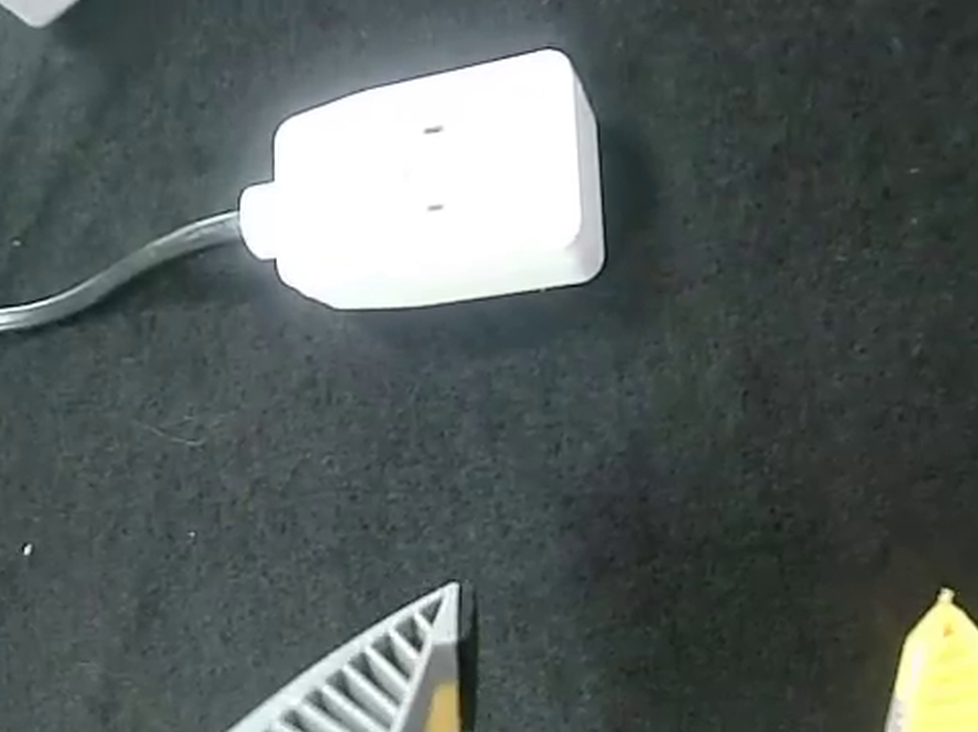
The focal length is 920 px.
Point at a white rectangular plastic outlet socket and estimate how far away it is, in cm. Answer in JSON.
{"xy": [438, 181], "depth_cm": 11.7}
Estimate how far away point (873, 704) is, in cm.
11.2
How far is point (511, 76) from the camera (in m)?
0.116
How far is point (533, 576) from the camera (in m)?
0.128
